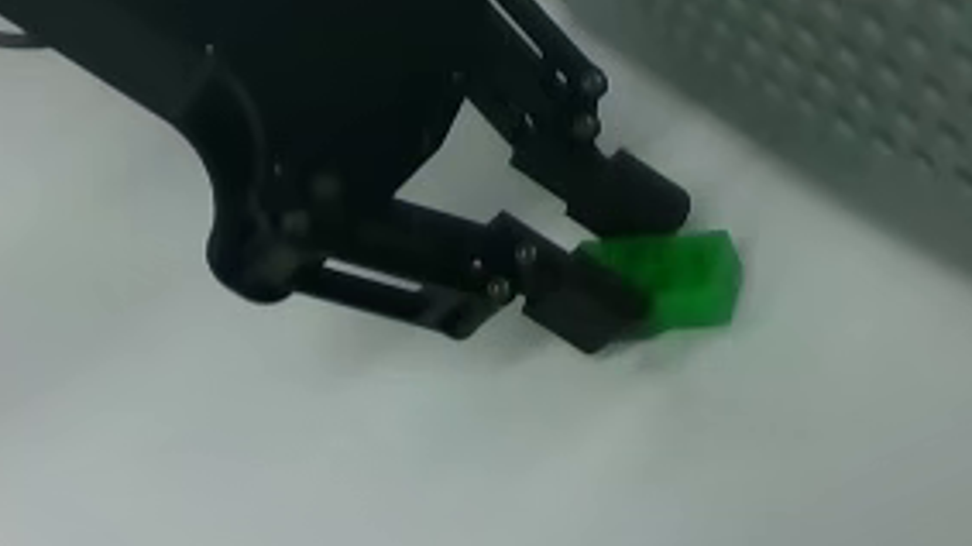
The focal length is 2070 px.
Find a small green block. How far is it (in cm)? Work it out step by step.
Position in the image: (688, 269)
Edge pixels: (660, 240), (666, 332)
Apparent span = sqrt((666 - 660)**2 + (332 - 240)**2) = 92 px
Real span ~ 1.8 cm
Distance from the camera = focal length * real span / apparent span = 2070 * 1.8 / 92 = 40.5 cm
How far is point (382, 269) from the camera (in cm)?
35.2
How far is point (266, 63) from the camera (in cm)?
33.3
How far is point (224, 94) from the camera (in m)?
0.332
